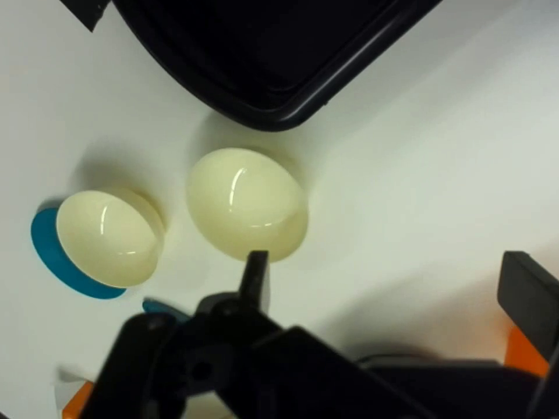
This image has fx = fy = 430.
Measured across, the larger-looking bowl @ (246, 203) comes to 7.9 centimeters.
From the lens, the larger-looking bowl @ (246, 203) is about 30.4 centimeters away.
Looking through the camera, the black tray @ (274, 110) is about 23.5 centimeters away.
